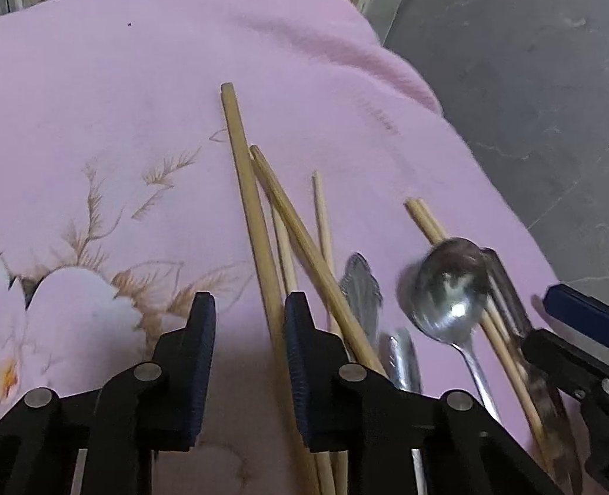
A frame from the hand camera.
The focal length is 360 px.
> What's the z-distance of the spot at (491, 29) from the camera?
Options: 70.6 inches | 40.3 inches | 23.0 inches | 123.8 inches
23.0 inches
> Find the distance between the spot at (175, 85) and the camera.
Options: 3.4 inches | 7.2 inches | 4.9 inches
7.2 inches
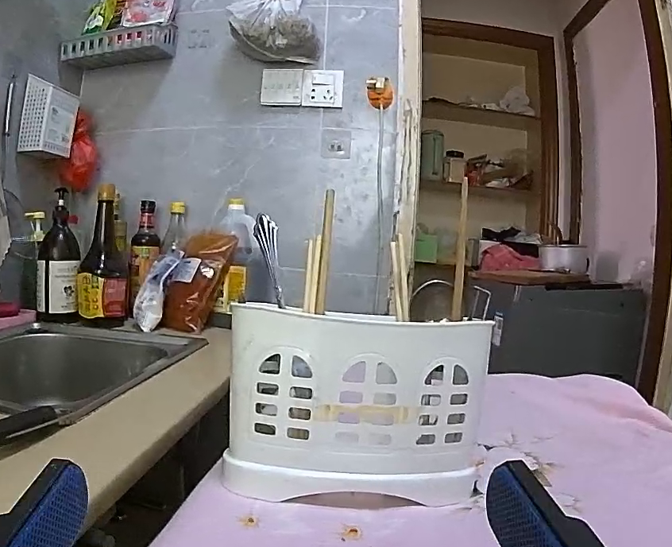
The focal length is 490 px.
> What's the z-distance of the spot at (36, 355) from the camera?
Options: 28.2 inches | 13.9 inches
28.2 inches
> Find the distance between the spot at (254, 202) and the camera.
Options: 19.0 inches | 39.3 inches | 13.2 inches | 27.3 inches
39.3 inches
